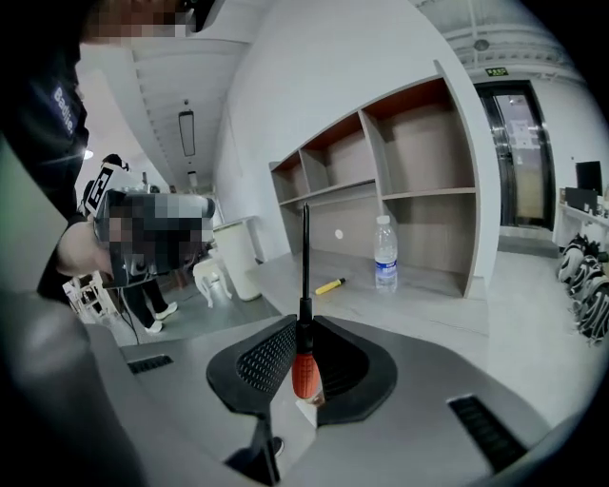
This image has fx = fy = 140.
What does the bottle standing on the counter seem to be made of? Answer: It seems to be made of clear plastic.
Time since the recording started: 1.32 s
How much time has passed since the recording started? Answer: 1.32 seconds
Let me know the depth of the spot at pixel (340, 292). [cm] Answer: about 44.4 centimeters
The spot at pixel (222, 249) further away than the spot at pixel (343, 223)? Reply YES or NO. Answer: YES
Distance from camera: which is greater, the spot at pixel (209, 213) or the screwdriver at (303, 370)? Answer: the spot at pixel (209, 213)
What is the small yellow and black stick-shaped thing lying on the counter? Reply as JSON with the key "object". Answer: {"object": "a marker or pen-like item"}
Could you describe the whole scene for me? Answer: A black gripper holds a tool with a red handle and a long dark shaft in front of a pale counter with grey shelving behind it. A bottle and a small yellow item rest on the counter. People are at the left of the bright room, and there is a dark-framed door at the right.
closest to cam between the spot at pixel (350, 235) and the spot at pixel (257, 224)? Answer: the spot at pixel (350, 235)
